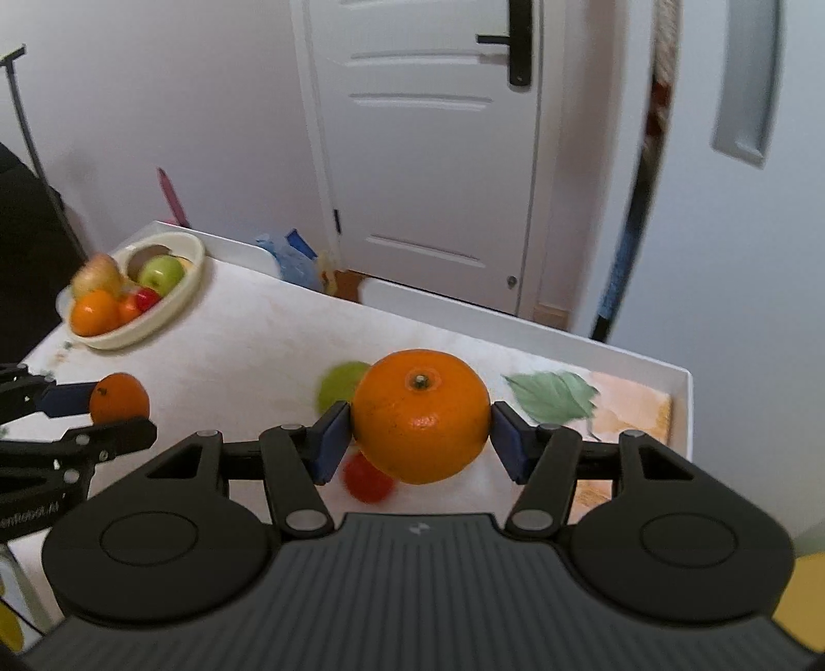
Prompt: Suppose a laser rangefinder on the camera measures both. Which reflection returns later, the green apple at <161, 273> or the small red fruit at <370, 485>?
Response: the green apple

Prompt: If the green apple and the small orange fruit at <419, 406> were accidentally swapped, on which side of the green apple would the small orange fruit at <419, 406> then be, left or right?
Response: left

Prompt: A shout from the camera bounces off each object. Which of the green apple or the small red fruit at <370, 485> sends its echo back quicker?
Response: the small red fruit

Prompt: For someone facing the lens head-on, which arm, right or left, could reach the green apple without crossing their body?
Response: right

